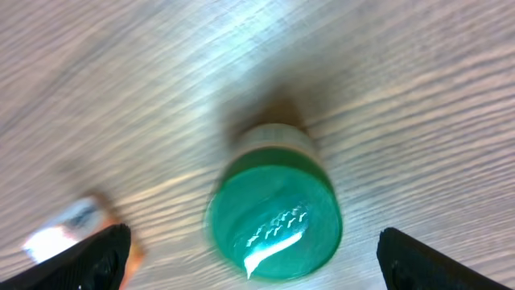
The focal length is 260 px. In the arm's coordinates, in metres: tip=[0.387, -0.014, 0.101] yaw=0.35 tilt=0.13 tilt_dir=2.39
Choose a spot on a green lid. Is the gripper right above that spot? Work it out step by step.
Green lid: at (273, 221)
Where the gripper would land: (258, 205)
Offset right in the picture ≈ 0.008 m
Offset up in the picture ≈ -0.008 m
Picture right, in the arm's axes = (cos(yaw), sin(yaw)) = (cos(0.35), sin(0.35)) = (0.939, 0.343)
Picture up, in the arm's axes = (-sin(yaw), cos(yaw)) = (-0.343, 0.939)
Move = offset right × picture right + offset up × picture up = 0.008 × (0.939, 0.343) + (-0.008) × (-0.343, 0.939) = (0.010, -0.005) m
New position = tip + move = (0.387, -0.014) + (0.010, -0.005) = (0.397, -0.019) m
Distance to move = √(0.010² + (-0.005)²) = 0.011 m
Lined up (within 0.02 m)? 0.011 < 0.02, so yes
